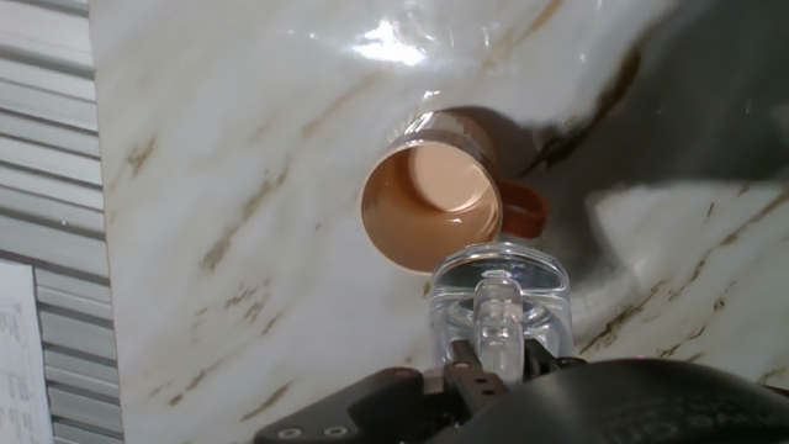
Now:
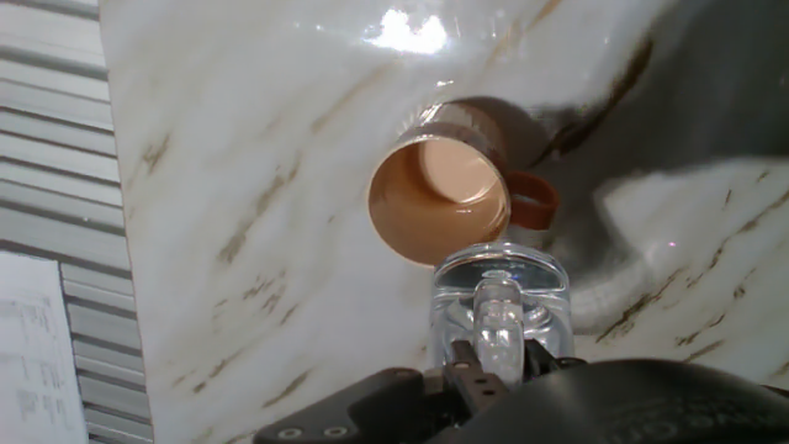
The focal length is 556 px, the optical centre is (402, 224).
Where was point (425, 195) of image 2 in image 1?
[415, 203]
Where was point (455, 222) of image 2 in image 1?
[445, 230]
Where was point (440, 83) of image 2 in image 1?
[428, 93]
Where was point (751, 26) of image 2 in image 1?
[733, 45]
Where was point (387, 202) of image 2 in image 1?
[378, 209]
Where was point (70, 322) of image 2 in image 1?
[42, 330]
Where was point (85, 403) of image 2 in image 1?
[54, 417]
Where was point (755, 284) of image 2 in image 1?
[734, 296]
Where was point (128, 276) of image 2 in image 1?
[106, 283]
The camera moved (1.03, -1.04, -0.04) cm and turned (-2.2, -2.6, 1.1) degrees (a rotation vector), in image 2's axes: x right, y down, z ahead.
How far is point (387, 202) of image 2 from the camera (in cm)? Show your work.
Match in image 1: (378, 209)
Lens distortion: small
Without the rotation = (378, 209) rotated by (2.2, 2.6, -1.1) degrees = (403, 188)
Shift in x = 403 − 387 = 16 px
Pixels from centre = 403 − 402 = 1 px
Depth = (focal length × move right − pixels from centre × move ahead) / shift = (556 × 1.03 − 1 × (-0.04)) / 16 = (572.68 − (-0.04)) / 16 = 572.72 / 16 = 35.8 cm
